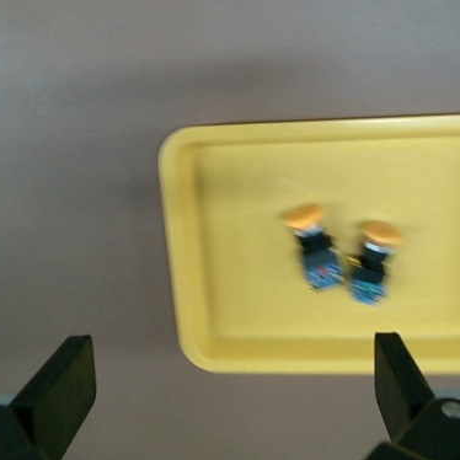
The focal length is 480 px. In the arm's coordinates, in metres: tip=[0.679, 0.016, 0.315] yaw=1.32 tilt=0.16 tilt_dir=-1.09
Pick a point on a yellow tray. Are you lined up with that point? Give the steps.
Yellow tray: pixel (437, 176)
Where the gripper would land: (291, 157)
Error right in the image ≈ 0.142 m
Error up in the image ≈ -0.017 m
Image right, in the arm's axes = (cos(yaw), sin(yaw)) = (cos(1.32), sin(1.32)) = (0.248, 0.969)
Image up, in the arm's axes = (-sin(yaw), cos(yaw)) = (-0.969, 0.248)
Move = error right × image right + error up × image up = 0.142 × (0.248, 0.969) + (-0.017) × (-0.969, 0.248) = (0.052, 0.133) m
Goal = tip + move = (0.679, 0.016) + (0.052, 0.133) = (0.731, 0.149) m
Distance to move = √(0.052² + 0.133²) = 0.143 m
Lined up (within 0.02 m)? 0.143 ≥ 0.02, so no
